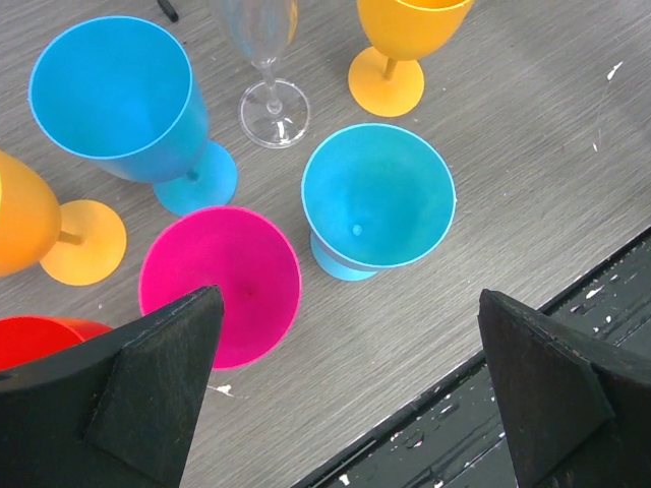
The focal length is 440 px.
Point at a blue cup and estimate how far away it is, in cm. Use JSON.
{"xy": [115, 101], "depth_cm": 29.3}
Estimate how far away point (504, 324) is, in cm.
12.6
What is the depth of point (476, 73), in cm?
43.9
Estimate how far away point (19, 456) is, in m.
0.06
